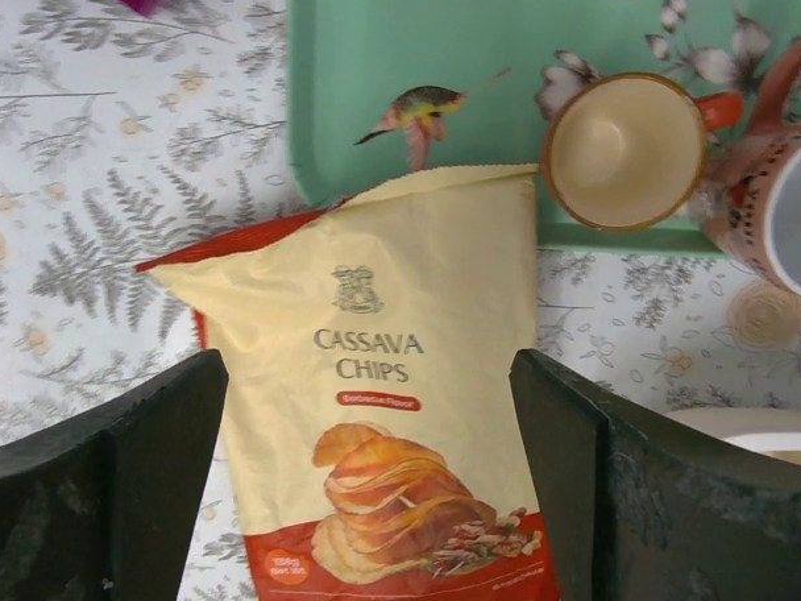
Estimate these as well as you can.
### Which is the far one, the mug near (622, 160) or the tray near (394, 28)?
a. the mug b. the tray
b

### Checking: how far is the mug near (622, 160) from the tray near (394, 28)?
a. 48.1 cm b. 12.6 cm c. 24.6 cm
b

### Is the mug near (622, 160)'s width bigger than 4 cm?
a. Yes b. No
a

